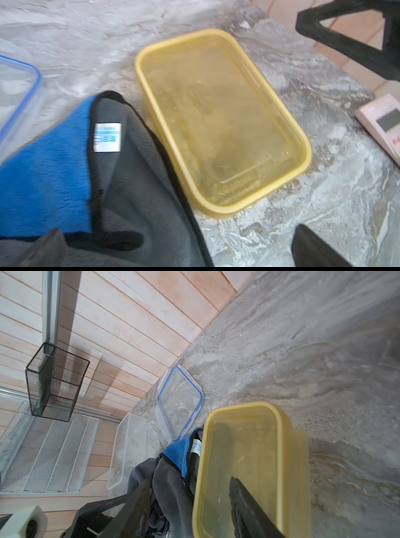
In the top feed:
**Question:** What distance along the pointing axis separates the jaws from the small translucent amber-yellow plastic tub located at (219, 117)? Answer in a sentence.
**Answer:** Counting only the direction the gripper points, the small translucent amber-yellow plastic tub located at (219, 117) is ahead of the jaw tips by 19.3 centimetres.

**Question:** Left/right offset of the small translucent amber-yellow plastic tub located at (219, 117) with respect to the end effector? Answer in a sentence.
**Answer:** Taken left-right from the claw, the small translucent amber-yellow plastic tub located at (219, 117) is located 5.1 centimetres to the right.

